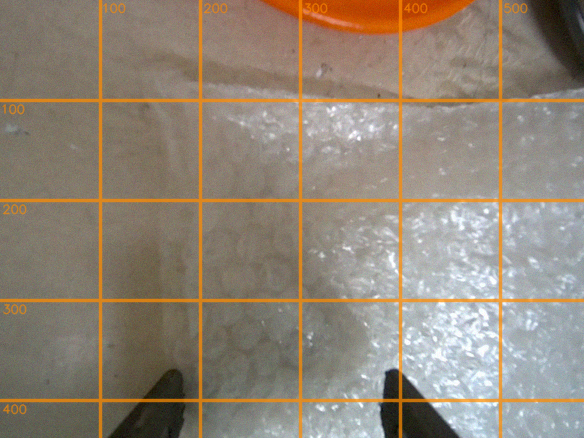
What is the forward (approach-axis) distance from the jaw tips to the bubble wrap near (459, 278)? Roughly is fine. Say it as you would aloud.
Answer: thirty-seven millimetres
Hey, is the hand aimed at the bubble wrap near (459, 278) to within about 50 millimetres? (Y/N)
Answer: N
